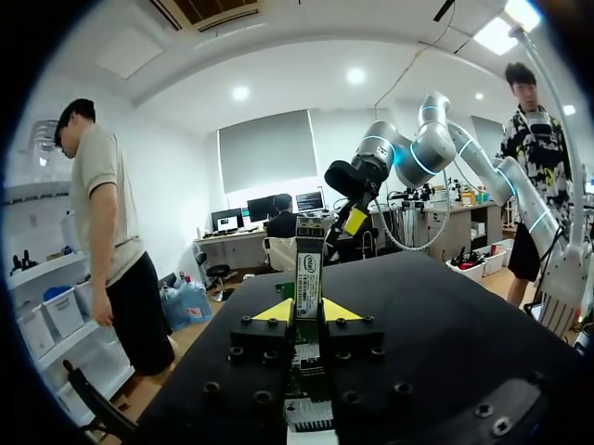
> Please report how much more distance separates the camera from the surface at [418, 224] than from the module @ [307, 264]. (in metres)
2.06 m
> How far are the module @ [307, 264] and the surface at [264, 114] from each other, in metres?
3.37 m
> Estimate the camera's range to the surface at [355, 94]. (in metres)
2.42 m
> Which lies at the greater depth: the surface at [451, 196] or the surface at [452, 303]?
The surface at [451, 196]
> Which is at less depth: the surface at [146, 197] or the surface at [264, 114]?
The surface at [146, 197]
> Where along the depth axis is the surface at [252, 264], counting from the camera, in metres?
3.15 m
